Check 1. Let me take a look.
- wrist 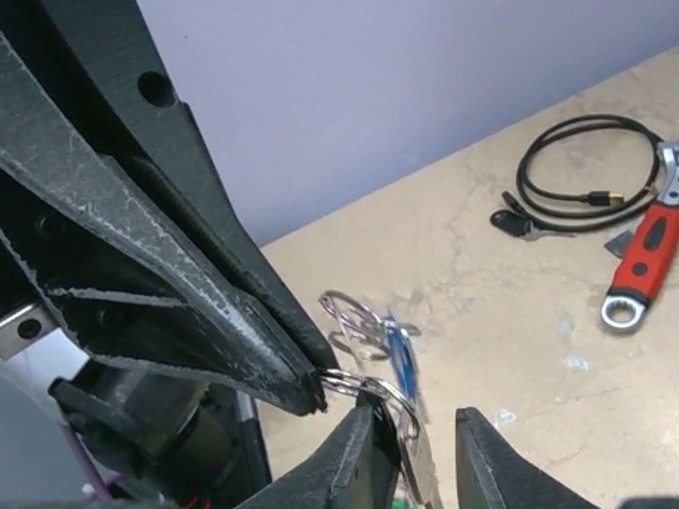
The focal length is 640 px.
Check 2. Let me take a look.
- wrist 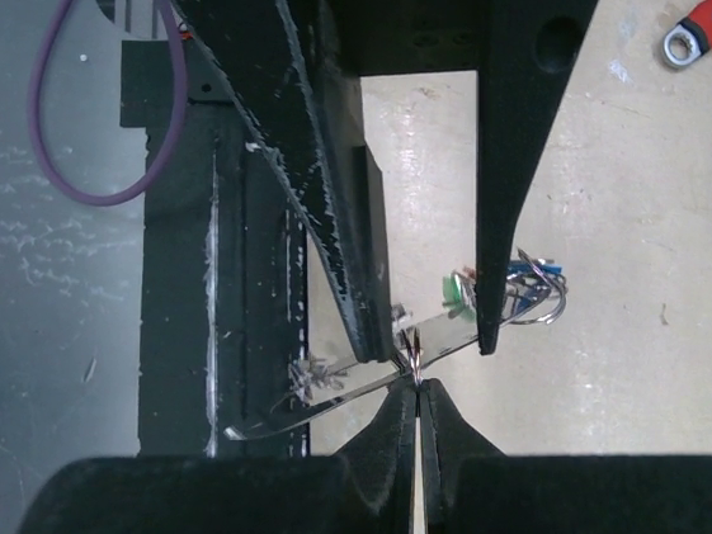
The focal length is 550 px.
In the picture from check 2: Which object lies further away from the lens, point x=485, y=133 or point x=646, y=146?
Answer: Point x=646, y=146.
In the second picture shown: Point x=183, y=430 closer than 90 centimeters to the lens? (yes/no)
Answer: Yes.
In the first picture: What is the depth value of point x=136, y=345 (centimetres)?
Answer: 17.7 centimeters.
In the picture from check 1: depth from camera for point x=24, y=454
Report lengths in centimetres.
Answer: 62.0 centimeters.
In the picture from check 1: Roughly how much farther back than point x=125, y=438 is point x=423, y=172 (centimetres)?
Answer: 30.1 centimeters.
